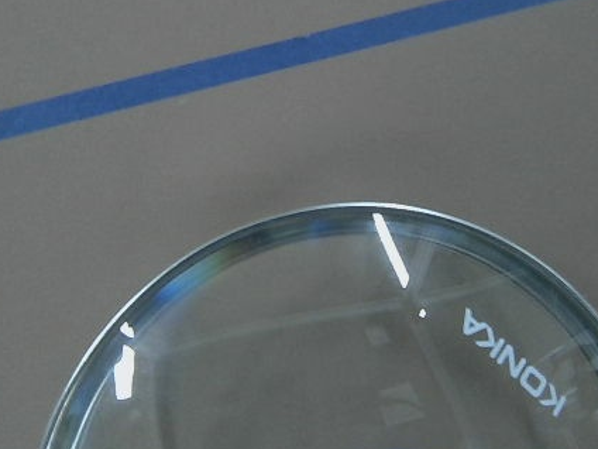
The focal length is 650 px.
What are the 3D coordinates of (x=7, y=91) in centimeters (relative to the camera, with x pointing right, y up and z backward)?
(-10.0, 4.6, -22.9)

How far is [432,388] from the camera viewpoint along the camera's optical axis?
21.5 centimetres

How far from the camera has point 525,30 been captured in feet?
0.74

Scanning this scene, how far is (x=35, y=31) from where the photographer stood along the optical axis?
0.23 meters

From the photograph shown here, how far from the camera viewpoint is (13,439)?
22.2cm

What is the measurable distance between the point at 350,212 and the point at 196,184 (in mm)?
54

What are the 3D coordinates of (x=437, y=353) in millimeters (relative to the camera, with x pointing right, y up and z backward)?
(46, -42, -215)

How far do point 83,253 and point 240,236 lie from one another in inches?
2.14

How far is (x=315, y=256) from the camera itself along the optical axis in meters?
0.22

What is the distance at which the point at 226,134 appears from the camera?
22.7 centimetres

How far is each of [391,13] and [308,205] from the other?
0.07m

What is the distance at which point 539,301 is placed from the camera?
0.21 meters

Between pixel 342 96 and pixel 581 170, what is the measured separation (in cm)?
8.8

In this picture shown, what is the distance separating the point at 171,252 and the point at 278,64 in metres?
0.07

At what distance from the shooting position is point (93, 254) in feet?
0.74

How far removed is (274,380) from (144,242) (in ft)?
0.21

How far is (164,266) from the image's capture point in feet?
0.74

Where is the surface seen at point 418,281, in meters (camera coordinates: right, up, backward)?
(0.040, -0.019, -0.216)
